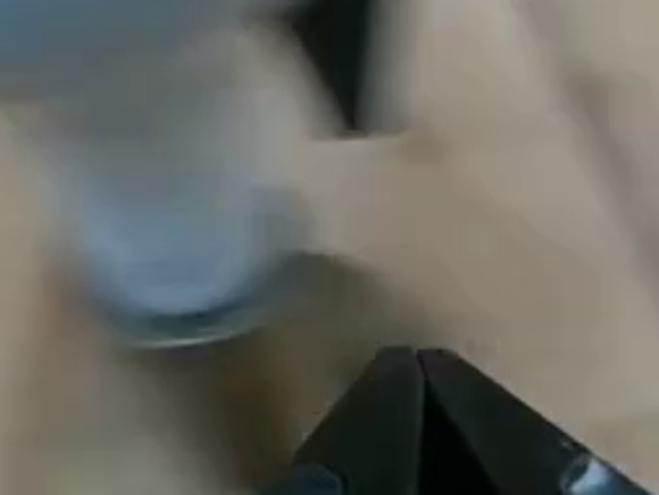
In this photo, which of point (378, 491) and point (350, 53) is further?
point (350, 53)

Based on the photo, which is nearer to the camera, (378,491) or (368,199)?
(378,491)

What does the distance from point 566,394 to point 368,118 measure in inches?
3.94

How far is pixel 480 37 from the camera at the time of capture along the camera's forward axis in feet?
0.952

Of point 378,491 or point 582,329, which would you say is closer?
point 378,491

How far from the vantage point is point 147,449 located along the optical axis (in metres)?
0.208

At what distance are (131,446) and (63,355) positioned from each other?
3.5 cm

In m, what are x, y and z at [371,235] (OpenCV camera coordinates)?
(0.012, -0.003, 0.243)

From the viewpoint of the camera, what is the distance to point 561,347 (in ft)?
0.705

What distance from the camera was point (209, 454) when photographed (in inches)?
8.13

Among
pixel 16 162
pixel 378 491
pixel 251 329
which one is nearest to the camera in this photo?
pixel 378 491

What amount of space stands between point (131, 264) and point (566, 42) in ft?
0.542

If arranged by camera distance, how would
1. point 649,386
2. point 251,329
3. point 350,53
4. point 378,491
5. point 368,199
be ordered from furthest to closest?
point 368,199, point 251,329, point 649,386, point 350,53, point 378,491

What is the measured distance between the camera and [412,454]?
75 mm

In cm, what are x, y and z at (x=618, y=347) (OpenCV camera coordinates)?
(7.3, 2.5, 21.3)

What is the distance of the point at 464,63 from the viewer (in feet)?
0.930

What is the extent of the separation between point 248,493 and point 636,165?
145 millimetres

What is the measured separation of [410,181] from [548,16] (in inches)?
3.50

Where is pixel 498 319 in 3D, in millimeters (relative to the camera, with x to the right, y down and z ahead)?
(44, 19, 221)

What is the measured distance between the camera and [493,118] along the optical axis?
0.267 meters

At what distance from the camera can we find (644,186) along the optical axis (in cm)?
24.4

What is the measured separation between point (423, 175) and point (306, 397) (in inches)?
3.13

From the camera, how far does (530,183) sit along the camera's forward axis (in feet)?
0.816
